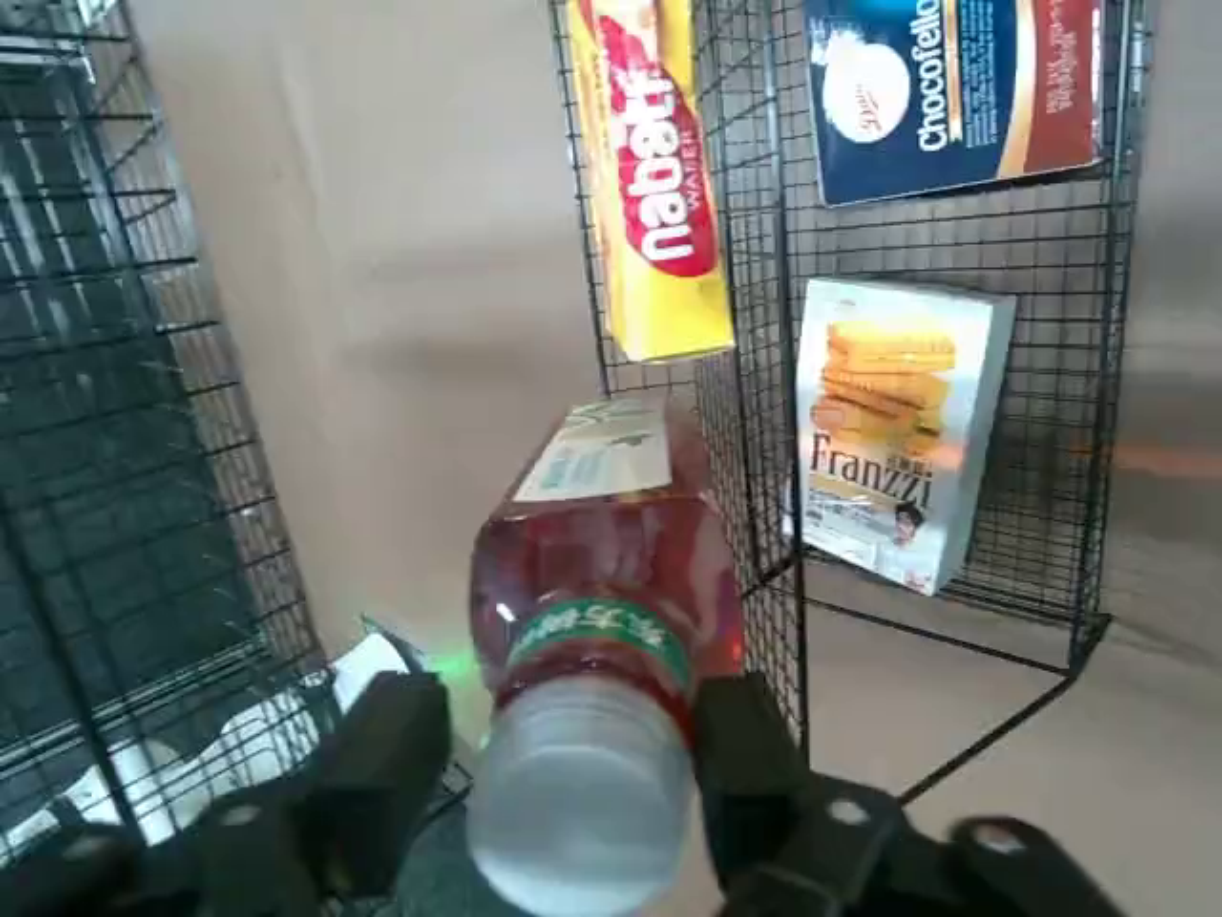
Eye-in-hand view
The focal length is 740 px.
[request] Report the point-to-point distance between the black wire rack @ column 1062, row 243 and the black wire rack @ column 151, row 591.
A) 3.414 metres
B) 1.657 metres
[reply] B
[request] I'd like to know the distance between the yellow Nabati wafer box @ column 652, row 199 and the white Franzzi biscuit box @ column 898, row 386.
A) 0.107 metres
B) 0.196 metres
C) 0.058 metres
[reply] B
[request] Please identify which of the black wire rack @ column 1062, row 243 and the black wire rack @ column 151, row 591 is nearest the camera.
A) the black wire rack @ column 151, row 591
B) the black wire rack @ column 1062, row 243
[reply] B
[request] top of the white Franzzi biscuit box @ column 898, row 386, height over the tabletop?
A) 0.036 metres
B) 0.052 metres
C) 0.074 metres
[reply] B
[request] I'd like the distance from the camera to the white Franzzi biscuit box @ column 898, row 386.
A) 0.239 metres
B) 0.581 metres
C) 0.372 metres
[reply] C
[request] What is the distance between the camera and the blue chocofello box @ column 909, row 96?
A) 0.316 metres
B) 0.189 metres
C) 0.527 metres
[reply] A
